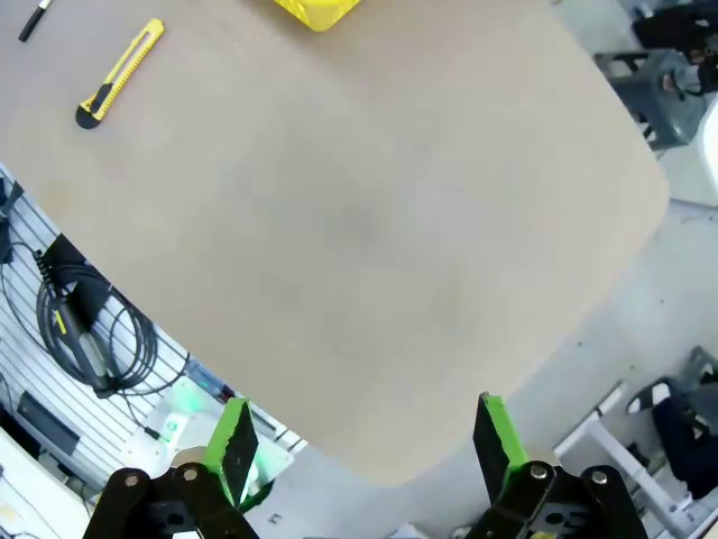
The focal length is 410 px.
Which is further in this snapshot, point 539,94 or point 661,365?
point 661,365

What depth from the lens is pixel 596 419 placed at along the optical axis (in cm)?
166.9

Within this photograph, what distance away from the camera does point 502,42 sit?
1.255ft

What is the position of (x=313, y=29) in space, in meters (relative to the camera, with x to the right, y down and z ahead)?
(-0.046, -0.251, 0.355)

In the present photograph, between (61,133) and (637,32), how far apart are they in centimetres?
199.8

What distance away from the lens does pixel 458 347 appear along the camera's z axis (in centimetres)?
47.4

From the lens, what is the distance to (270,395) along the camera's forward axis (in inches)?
18.41

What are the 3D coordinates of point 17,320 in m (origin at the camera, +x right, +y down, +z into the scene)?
(-0.619, 0.074, 0.547)

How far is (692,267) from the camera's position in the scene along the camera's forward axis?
62.25 inches

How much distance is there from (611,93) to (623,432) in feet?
6.82

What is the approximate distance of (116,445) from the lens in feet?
2.06

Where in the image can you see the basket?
(314, 8)

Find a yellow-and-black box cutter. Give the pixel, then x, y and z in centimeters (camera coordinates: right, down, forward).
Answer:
(118, 87), at (-26.1, -20.8, 35.1)

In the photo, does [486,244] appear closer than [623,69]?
Yes

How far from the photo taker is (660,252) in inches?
60.27

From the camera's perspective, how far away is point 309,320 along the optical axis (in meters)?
0.45

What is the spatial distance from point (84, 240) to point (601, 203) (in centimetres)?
63.0

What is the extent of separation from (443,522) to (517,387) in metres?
1.71

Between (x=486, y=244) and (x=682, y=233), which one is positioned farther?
(x=682, y=233)
